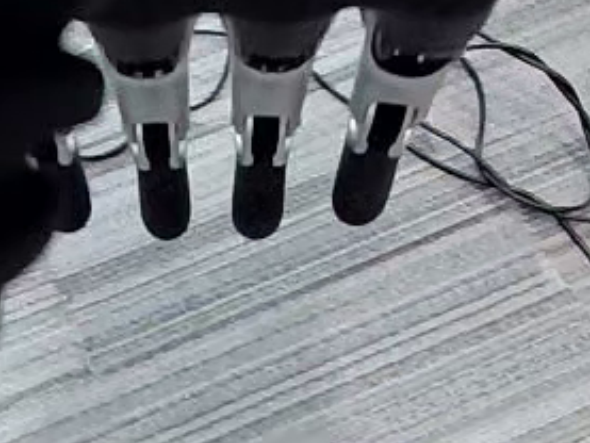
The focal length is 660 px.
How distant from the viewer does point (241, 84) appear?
15.2 centimetres

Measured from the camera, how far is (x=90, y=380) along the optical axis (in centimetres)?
55.5

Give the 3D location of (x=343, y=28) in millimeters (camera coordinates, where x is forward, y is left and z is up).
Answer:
(772, -49, 196)

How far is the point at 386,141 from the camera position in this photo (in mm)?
154

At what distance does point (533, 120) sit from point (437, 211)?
0.146m

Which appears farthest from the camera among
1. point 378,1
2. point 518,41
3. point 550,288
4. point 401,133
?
point 518,41

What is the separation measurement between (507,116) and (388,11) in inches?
25.94

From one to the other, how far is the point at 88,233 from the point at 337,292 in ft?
0.791

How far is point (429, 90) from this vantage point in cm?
13.8

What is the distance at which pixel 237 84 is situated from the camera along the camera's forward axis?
0.502 feet

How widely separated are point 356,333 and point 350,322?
1.2 centimetres

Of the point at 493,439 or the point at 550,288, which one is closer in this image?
the point at 493,439

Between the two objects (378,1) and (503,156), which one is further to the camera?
(503,156)

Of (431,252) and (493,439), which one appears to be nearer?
(493,439)

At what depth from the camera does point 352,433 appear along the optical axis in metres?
0.544

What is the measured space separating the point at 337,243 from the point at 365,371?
0.129 metres

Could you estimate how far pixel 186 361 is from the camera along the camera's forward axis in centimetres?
56.9

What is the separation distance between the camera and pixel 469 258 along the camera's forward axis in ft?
2.092

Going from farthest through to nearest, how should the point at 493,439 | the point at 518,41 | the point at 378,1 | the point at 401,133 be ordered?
the point at 518,41 > the point at 493,439 > the point at 401,133 > the point at 378,1

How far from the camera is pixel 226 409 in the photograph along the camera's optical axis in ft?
1.797

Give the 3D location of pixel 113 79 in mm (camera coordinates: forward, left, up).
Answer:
(151, 39, 30)

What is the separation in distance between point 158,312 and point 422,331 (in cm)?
23.8

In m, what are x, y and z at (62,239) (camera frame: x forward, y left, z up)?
(0.625, 0.218, -0.017)
